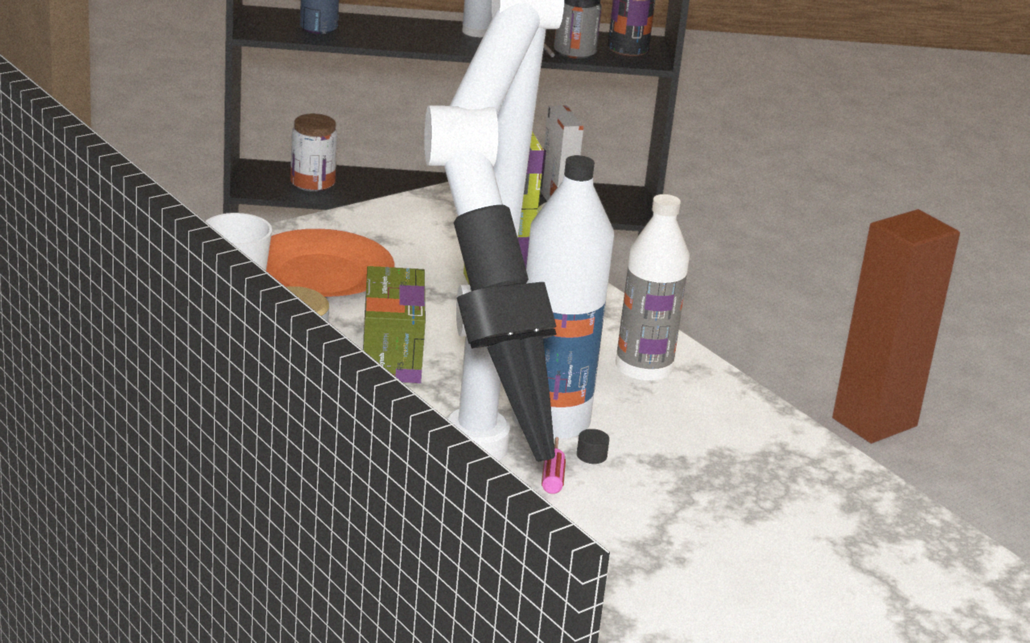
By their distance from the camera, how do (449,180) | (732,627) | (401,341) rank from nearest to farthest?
(449,180)
(732,627)
(401,341)

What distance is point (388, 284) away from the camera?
220.6 centimetres

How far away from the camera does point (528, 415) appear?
165.9cm

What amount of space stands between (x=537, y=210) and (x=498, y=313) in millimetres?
683

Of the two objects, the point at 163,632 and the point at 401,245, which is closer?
the point at 163,632

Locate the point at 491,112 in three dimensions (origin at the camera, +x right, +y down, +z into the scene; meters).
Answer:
(-0.021, -0.183, 1.690)

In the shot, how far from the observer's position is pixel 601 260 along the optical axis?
201.4cm

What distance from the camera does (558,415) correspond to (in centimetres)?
209.1

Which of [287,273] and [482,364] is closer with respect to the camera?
[482,364]

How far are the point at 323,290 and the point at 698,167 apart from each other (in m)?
2.316

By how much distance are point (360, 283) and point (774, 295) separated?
1796 mm

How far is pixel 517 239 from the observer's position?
1.685m

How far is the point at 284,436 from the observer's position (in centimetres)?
150.6

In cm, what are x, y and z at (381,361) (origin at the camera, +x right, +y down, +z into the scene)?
(-14.9, 4.4, 216.4)

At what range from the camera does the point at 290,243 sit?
242.5cm

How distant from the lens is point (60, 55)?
11.469ft

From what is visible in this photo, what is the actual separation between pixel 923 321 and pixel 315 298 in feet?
5.387

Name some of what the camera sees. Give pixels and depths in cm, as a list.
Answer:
- plate (325, 260): 241.3 cm
- cylinder (592, 446): 205.6 cm
